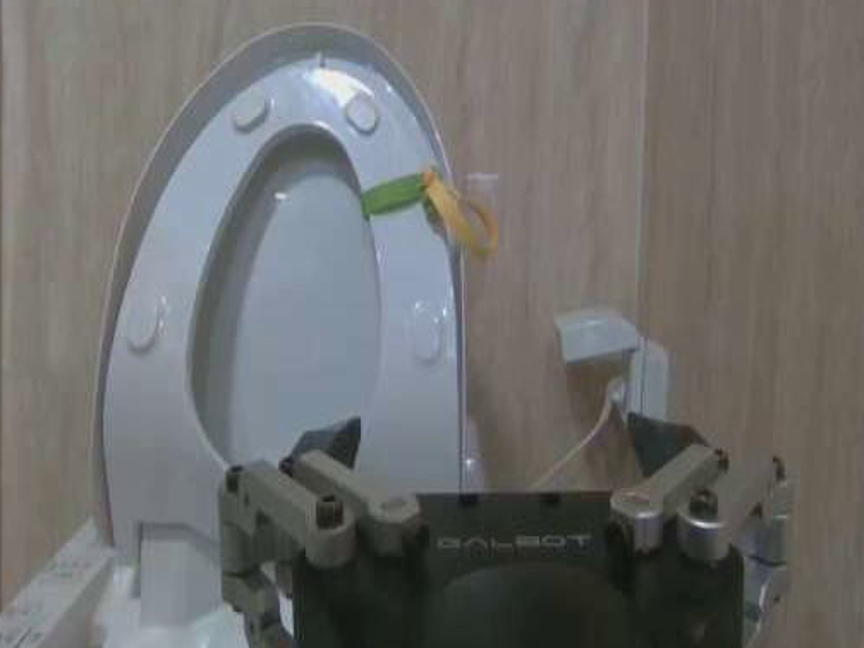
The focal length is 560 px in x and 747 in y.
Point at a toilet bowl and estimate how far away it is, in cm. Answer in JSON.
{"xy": [273, 313], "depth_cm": 64.6}
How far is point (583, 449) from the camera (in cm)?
88.2
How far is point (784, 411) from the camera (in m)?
0.506
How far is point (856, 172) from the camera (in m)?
0.420
